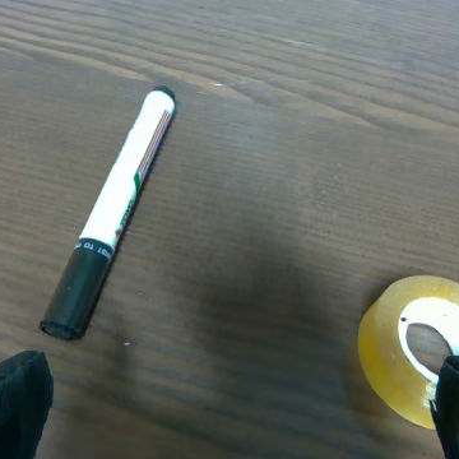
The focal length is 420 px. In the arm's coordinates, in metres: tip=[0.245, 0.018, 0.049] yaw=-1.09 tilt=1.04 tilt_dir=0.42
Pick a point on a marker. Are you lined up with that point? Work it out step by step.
Marker: pixel (65, 320)
Spot straight below the gripper: (218, 422)
Offset right in the image ~ -0.059 m
Offset up in the image ~ 0.033 m
Image right, in the arm's axes = (cos(yaw), sin(yaw)) = (cos(-1.09), sin(-1.09)) = (0.462, -0.887)
Image up, in the arm's axes = (-sin(yaw), cos(yaw)) = (0.887, 0.462)
Move = offset right * image right + offset up * image up = -0.059 * (0.462, -0.887) + 0.033 * (0.887, 0.462) = (0.002, 0.068) m
New position = tip + move = (0.245, 0.018) + (0.002, 0.068) = (0.247, 0.086) m
Length of the move = sqrt(0.002**2 + 0.068**2) = 0.068 m
Lined up (within 0.02 m)? 0.068 >= 0.02, so no
